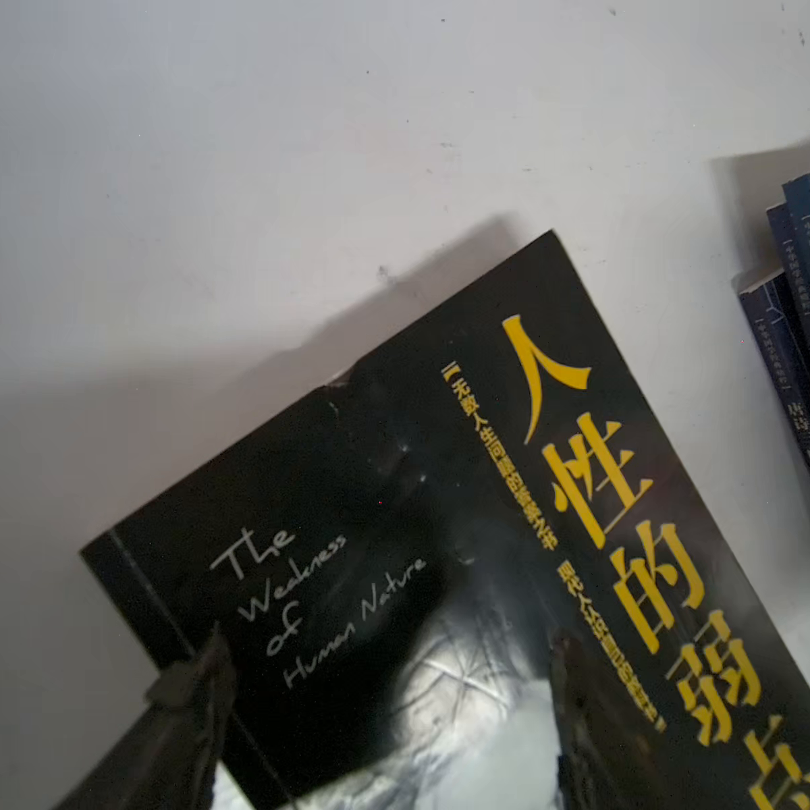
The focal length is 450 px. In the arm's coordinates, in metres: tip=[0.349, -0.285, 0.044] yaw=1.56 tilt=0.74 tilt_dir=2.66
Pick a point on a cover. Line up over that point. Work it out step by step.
Cover: at (370, 491)
Spot straight below the gripper: (361, 634)
Gap right in the image ≈ 0.002 m
Gap up in the image ≈ 0.032 m
Image right, in the arm's axes = (cos(yaw), sin(yaw)) = (cos(1.56), sin(1.56)) = (0.011, 1.000)
Image up, in the arm's axes = (-sin(yaw), cos(yaw)) = (-1.000, 0.011)
Move = gap right × image right + gap up × image up = 0.002 × (0.011, 1.000) + 0.032 × (-1.000, 0.011) = (-0.032, 0.002) m
Goal = tip + move = (0.349, -0.285) + (-0.032, 0.002) = (0.317, -0.283) m
Distance to move = √((-0.032)² + 0.002²) = 0.032 m
Lined up before the move (within 0.02 m)? 0.032 ≥ 0.02, so no
